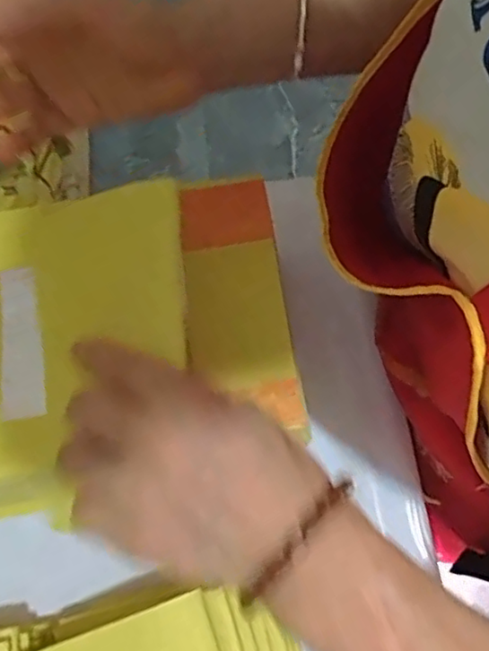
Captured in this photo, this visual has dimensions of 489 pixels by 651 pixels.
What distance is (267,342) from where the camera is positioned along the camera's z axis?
34.9cm

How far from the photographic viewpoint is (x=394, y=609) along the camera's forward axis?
229 mm

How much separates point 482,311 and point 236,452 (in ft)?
0.341

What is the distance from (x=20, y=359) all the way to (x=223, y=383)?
113mm

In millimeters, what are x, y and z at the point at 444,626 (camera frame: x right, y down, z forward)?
(72, 107, 226)

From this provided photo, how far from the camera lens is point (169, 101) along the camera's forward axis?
1.089 ft

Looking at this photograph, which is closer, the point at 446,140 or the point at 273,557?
the point at 446,140

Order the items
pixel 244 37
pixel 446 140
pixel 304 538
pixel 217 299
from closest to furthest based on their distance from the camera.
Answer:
pixel 446 140, pixel 304 538, pixel 244 37, pixel 217 299

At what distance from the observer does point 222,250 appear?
36.4 centimetres

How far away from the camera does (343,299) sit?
489mm

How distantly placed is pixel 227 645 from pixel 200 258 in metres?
0.206

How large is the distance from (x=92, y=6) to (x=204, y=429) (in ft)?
0.652

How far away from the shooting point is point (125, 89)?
0.318 m

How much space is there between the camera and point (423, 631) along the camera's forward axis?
22.5 cm

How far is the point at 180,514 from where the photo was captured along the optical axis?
0.236 metres

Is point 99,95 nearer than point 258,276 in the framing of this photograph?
Yes

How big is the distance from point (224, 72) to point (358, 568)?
0.248 metres

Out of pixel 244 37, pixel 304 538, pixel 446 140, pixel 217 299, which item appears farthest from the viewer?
pixel 217 299

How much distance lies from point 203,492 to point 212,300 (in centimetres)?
13.8

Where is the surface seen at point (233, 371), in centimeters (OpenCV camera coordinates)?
(-0.5, 2.4, 34.1)

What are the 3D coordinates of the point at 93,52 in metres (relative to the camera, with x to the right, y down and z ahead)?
(-0.070, -0.128, 0.295)

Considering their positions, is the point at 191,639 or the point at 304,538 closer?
the point at 304,538

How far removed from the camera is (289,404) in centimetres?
33.8
